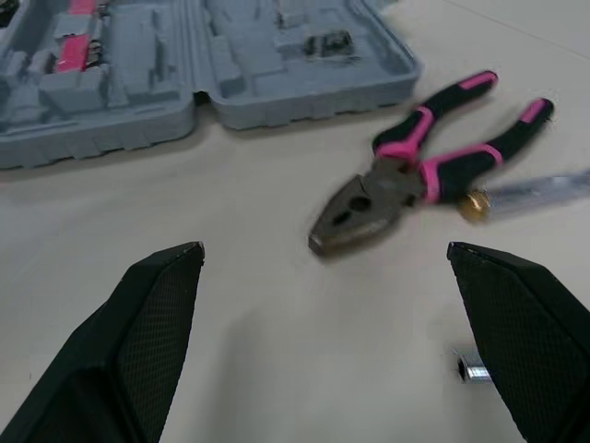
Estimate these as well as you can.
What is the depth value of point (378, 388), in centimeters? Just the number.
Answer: 11.9
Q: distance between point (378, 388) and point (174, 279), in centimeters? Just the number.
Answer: 7.9
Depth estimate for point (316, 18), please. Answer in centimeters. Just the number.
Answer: 27.0
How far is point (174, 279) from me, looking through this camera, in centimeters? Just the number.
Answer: 8.1
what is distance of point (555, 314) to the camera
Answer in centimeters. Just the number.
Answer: 6.3
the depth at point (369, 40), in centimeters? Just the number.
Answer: 25.4
